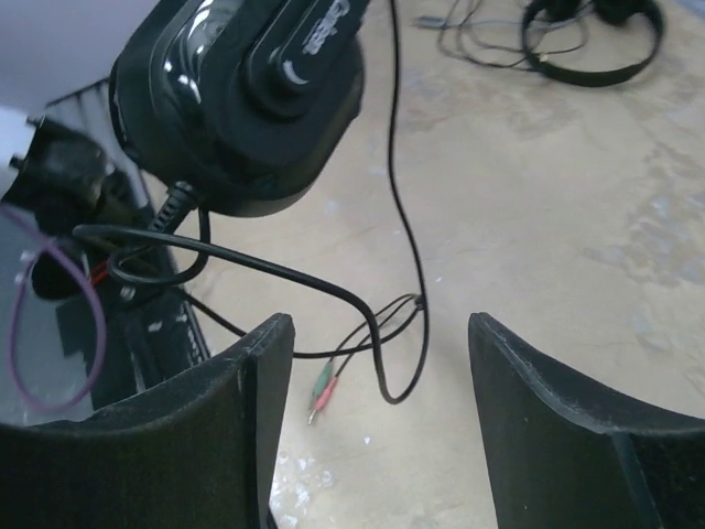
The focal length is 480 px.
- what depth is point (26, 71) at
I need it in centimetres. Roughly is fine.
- Roughly 68cm.
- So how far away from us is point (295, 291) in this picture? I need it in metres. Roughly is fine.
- Roughly 0.50m.
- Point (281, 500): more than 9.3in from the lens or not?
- Yes.
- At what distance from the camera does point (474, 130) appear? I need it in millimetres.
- Roughly 551mm.
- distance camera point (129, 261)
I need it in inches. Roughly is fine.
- Roughly 22in.
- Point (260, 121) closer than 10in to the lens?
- Yes.
